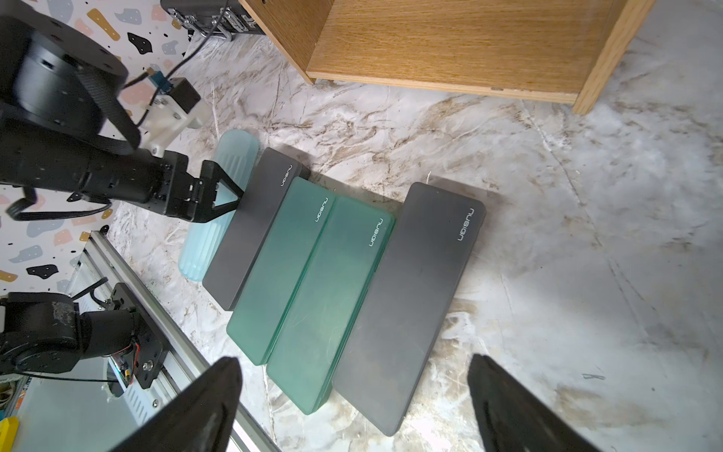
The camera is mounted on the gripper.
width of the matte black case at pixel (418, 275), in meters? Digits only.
0.067
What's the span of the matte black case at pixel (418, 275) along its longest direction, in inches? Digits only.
7.6
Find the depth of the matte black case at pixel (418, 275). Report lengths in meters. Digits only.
0.219
